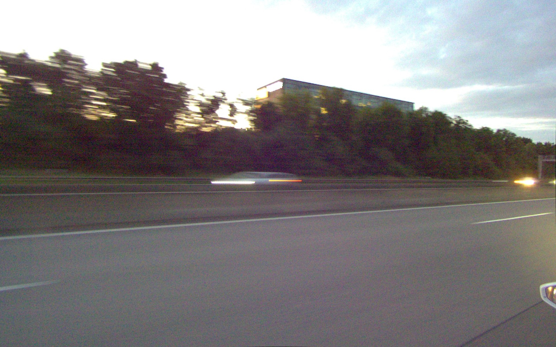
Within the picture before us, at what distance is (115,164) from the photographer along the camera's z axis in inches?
1193

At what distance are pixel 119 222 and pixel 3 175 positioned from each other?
21.7 m

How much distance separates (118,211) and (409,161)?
197 ft

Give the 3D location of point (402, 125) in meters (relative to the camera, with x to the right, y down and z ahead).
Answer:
(23.16, -9.07, 54.07)

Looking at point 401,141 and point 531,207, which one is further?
point 401,141

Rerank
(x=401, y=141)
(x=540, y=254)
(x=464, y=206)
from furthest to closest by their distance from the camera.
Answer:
1. (x=401, y=141)
2. (x=464, y=206)
3. (x=540, y=254)

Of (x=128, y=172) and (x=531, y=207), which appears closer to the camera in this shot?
(x=531, y=207)

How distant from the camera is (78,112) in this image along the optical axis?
30.4 meters

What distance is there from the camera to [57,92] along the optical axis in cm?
2797

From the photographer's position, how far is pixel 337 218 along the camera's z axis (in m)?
9.83

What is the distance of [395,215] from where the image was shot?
1066 centimetres

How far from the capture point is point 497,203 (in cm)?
1634

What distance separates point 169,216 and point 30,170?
2611 centimetres

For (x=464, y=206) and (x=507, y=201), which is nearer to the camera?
(x=464, y=206)

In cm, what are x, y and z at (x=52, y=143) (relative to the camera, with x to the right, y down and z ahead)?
(-2140, -291, 2683)

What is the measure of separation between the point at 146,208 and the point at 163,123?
26.9m

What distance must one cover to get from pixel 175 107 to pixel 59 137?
11.2 m

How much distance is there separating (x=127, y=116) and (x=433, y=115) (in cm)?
6043

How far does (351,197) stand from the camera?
40.5ft

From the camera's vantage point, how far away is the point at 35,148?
1047 inches

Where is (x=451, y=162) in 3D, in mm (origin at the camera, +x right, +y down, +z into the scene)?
(35673, -2613, 59448)

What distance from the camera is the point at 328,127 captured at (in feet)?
158

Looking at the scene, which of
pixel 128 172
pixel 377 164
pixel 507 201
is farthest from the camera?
pixel 377 164
